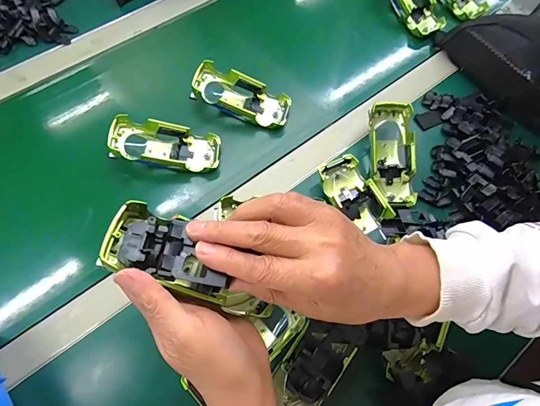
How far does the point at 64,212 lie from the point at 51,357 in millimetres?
167

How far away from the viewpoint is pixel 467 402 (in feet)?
0.91

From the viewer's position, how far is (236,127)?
0.50 metres

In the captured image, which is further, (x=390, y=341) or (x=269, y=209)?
(x=390, y=341)

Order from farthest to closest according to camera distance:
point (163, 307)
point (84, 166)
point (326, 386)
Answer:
point (84, 166)
point (326, 386)
point (163, 307)

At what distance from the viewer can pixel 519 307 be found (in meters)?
0.27

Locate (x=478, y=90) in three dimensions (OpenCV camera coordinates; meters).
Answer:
(0.302, -0.163, 0.514)

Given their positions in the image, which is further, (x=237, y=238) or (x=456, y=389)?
(x=456, y=389)

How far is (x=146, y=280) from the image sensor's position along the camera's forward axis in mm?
229

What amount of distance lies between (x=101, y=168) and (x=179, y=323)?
31.4 centimetres

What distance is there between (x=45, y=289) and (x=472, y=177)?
0.52m

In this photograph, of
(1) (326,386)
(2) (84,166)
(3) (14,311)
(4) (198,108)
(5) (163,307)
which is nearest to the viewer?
(5) (163,307)

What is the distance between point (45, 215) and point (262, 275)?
337mm

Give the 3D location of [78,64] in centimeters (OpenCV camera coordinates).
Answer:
(-28.7, -20.7, 52.1)

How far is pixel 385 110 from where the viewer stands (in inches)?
18.06

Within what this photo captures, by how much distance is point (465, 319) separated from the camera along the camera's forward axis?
0.933ft

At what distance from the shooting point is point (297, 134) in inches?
19.35

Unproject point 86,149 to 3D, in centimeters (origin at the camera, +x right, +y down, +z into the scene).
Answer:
(-24.6, -7.2, 46.5)

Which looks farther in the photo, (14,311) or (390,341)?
(14,311)

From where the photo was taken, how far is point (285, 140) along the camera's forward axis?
19.28 inches

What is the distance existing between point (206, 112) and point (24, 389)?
38.6 centimetres

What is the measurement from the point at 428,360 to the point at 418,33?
1.580 feet

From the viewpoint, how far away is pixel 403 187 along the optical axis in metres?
0.45
